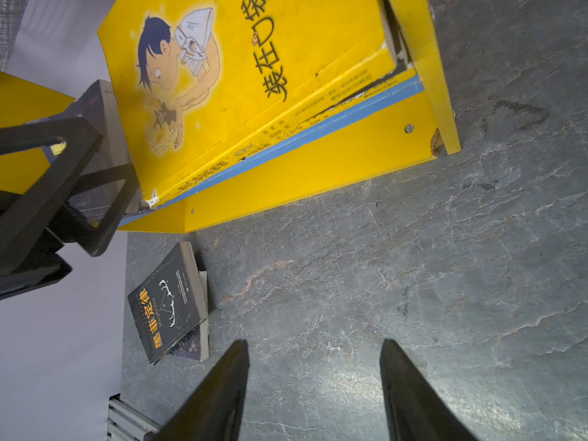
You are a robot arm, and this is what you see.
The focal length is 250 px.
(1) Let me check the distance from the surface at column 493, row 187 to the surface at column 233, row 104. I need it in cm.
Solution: 23.7 cm
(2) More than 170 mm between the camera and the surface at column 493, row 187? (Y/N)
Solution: Y
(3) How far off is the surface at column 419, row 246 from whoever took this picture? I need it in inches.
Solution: 10.1 in
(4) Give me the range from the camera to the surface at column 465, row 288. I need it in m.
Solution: 0.229 m
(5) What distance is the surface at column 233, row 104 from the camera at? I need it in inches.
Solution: 5.8 in
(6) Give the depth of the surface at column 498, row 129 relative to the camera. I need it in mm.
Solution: 219 mm
